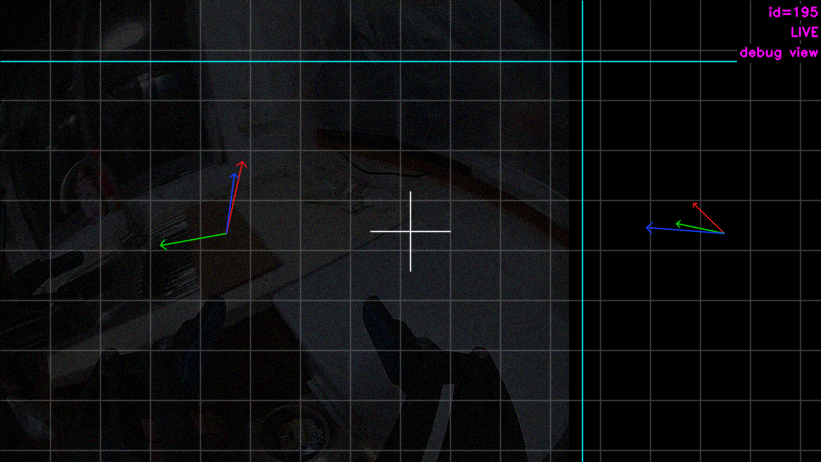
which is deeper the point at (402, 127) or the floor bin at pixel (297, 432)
the floor bin at pixel (297, 432)
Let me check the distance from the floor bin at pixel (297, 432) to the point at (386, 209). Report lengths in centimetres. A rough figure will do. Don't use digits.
eighty-six centimetres
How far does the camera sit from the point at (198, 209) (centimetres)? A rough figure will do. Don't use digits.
seventy-five centimetres
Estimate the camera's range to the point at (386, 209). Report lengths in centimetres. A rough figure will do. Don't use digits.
fifty-five centimetres
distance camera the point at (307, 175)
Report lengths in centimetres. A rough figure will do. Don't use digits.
eighty centimetres
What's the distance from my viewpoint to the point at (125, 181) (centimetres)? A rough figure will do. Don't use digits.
seventy-one centimetres
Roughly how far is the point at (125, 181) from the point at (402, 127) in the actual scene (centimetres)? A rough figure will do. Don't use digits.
one hundred two centimetres
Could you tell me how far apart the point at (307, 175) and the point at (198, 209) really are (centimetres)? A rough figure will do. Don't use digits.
forty-three centimetres
